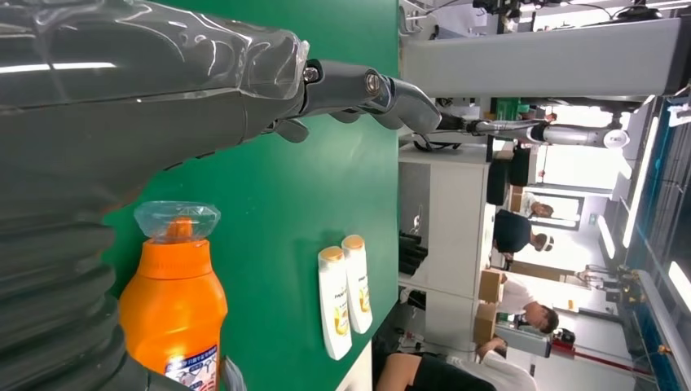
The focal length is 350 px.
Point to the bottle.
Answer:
[175,302]

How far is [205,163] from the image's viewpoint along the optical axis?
30.8 cm
